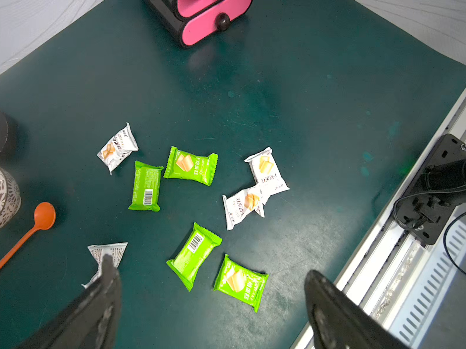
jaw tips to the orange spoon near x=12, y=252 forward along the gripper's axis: 6.5 inches
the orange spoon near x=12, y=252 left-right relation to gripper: left
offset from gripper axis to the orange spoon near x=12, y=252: left: 12.8 inches, down: 6.6 inches
